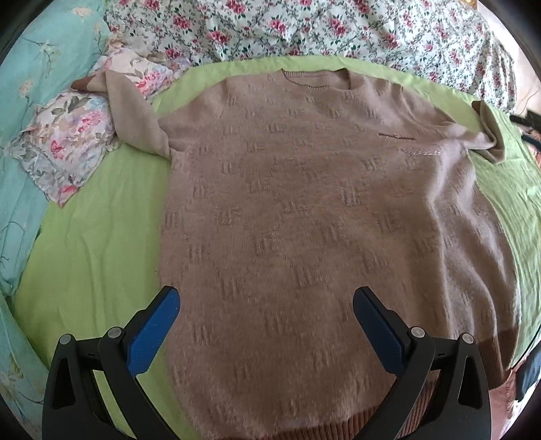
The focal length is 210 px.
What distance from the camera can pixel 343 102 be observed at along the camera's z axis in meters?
0.29

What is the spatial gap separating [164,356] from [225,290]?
0.11m

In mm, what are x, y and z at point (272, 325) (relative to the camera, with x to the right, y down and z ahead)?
(5, 83, 165)

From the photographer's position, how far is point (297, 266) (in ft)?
0.62

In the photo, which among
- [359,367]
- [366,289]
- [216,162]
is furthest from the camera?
[216,162]

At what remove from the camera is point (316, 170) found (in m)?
0.24

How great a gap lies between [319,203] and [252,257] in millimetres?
90

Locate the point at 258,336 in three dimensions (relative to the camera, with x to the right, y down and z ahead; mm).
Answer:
(-6, 92, 160)

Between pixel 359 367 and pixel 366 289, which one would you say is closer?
pixel 366 289

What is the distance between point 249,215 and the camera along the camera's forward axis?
22.4 centimetres

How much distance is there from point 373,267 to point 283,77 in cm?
38.0

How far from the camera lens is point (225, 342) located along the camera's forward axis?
0.525 feet

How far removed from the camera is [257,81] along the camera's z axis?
33.3 centimetres

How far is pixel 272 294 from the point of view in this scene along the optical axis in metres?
0.18

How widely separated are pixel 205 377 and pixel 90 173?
17.71 inches

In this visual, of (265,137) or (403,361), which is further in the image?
(265,137)

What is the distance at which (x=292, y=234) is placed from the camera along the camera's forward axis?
20.6 cm

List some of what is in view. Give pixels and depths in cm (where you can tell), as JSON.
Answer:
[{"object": "fuzzy tan knitted short-sleeve sweater", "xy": [304, 210], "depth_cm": 21.6}, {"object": "lime green bedsheet", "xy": [91, 244], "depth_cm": 25.1}, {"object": "pale flower-print pillow", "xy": [64, 149]}]
